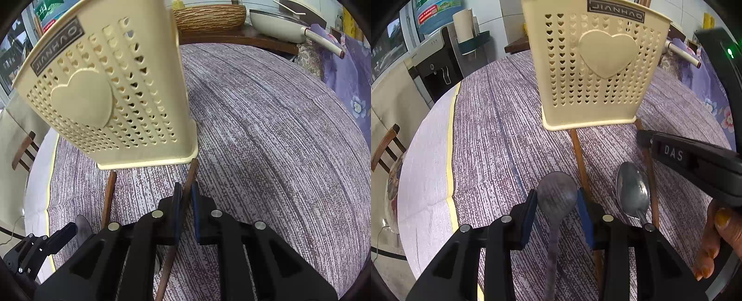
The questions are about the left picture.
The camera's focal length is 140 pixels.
Distance of the brown chopstick seen at column 189, row 178 from the lens?
a: 19.4 cm
b: 13.4 cm
b
What depth would a depth sensor at the camera report for the cream perforated utensil holder seen at column 104, row 92?
a: 7.1 cm
b: 11.0 cm
a
Determine whether the round table seen at column 278, row 138 is located at a distance greater than 22 cm from the camera.
a: Yes
b: No
b
What's the depth to the point at column 171, row 213?
a: 8.1 cm
b: 16.3 cm
c: 66.4 cm
d: 32.9 cm
a
From where the camera stands, is the point at column 222, row 107 or the point at column 139, row 103 closer?
a: the point at column 222, row 107
b: the point at column 139, row 103
b
